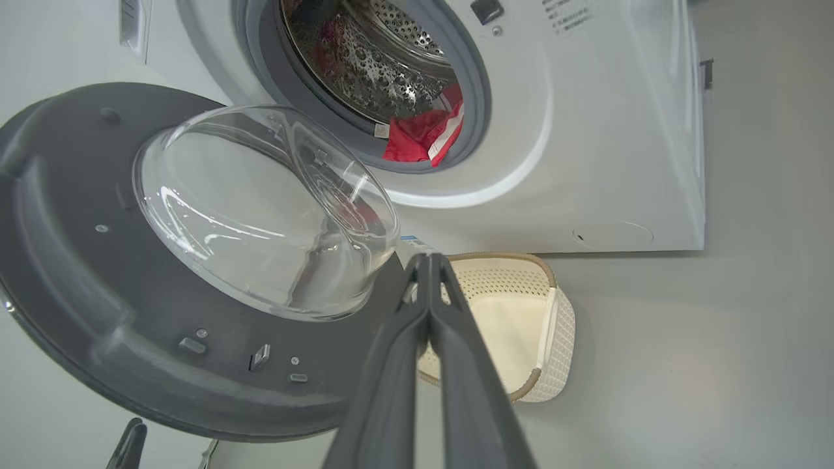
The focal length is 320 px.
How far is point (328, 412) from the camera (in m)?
0.245
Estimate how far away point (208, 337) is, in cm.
20.8
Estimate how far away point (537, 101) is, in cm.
30.5
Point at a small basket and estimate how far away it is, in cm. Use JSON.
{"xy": [519, 305], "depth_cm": 56.7}
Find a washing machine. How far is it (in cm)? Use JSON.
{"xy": [569, 173], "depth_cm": 36.9}
